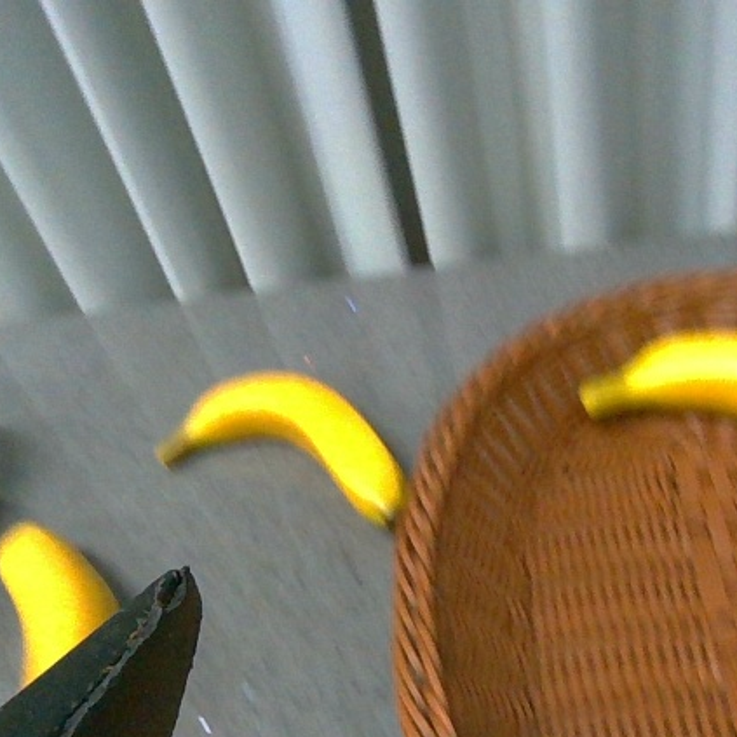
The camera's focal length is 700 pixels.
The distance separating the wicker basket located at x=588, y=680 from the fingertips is 18.4 cm.
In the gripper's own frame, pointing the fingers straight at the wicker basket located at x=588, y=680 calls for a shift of 6.1 cm right and 14.2 cm down.
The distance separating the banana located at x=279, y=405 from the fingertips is 32.4 cm.
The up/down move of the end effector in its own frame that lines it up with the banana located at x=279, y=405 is 12.6 cm down.
